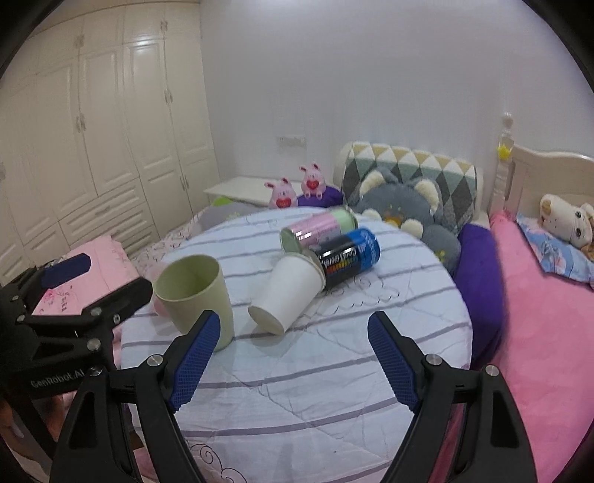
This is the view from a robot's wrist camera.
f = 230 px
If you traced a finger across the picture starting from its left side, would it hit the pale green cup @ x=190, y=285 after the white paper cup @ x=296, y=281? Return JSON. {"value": "no"}
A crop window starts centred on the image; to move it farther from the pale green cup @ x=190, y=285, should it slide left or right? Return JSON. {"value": "right"}
